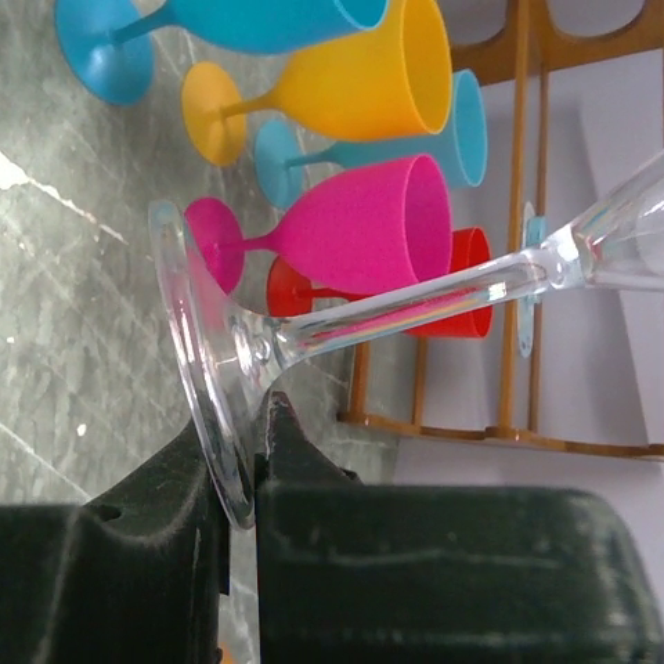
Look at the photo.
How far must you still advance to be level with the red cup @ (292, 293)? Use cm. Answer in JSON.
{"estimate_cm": 28}
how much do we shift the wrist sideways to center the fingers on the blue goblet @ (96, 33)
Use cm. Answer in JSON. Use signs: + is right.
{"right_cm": -10}
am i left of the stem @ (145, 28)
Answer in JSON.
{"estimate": false}
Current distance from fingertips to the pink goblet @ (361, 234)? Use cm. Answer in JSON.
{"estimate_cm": 21}
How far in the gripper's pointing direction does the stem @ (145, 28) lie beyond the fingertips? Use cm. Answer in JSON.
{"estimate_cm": 27}
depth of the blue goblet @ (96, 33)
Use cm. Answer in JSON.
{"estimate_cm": 35}
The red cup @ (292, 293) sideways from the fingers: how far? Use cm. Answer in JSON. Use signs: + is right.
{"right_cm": 2}
